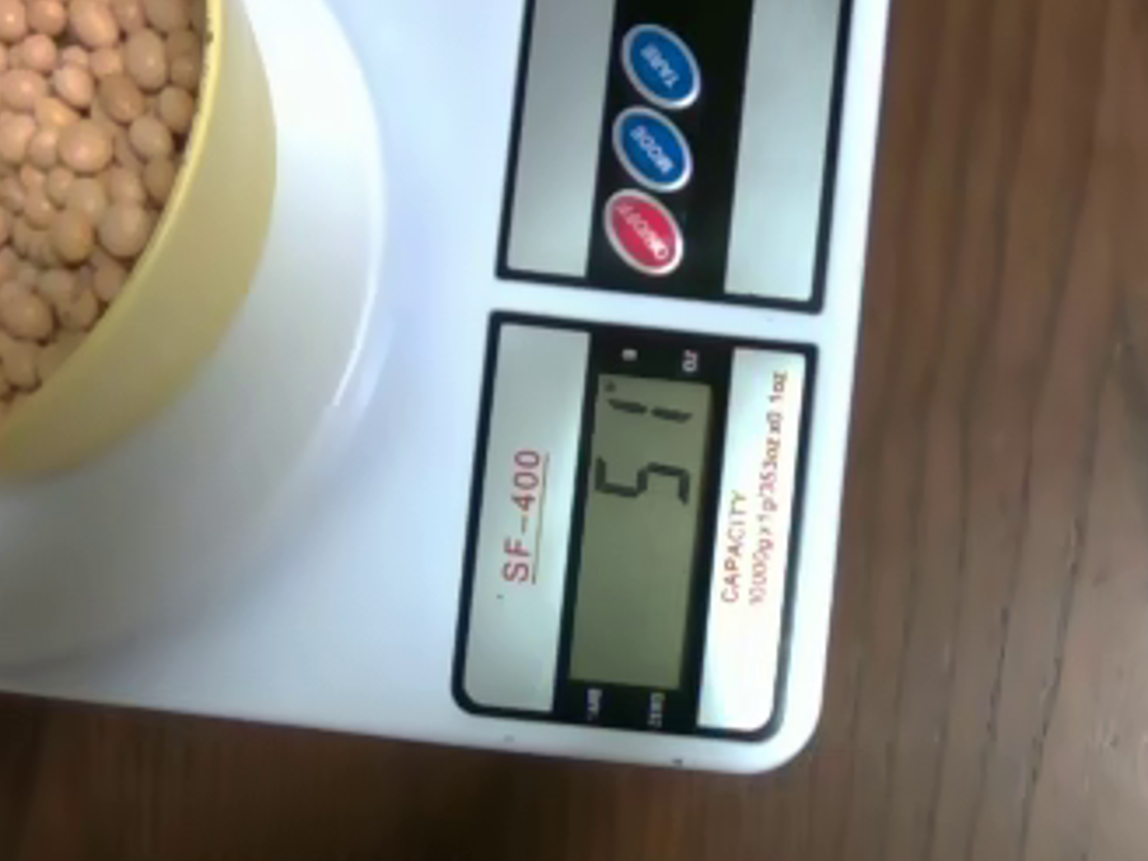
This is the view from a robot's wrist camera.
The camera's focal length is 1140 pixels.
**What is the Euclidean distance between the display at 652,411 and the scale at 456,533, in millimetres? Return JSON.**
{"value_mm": 40}

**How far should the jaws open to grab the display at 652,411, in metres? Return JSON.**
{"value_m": 0.019}

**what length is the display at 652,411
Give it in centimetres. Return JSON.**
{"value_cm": 5.2}

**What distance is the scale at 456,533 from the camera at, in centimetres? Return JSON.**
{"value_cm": 19.4}

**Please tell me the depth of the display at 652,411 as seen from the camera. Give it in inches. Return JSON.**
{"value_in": 7.7}

